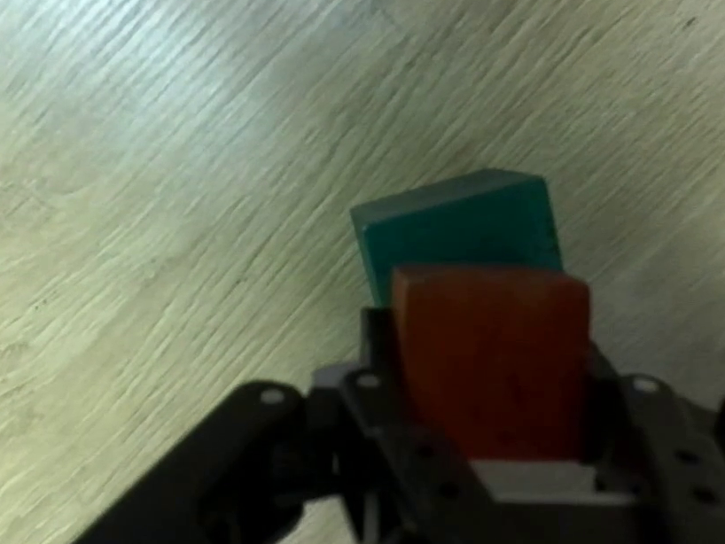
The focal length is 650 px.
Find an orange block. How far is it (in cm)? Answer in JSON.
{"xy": [491, 321], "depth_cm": 14.0}
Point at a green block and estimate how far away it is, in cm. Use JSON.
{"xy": [475, 219], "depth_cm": 16.8}
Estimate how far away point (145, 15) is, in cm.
20.5
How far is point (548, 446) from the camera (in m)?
0.14
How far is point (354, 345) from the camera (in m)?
0.23
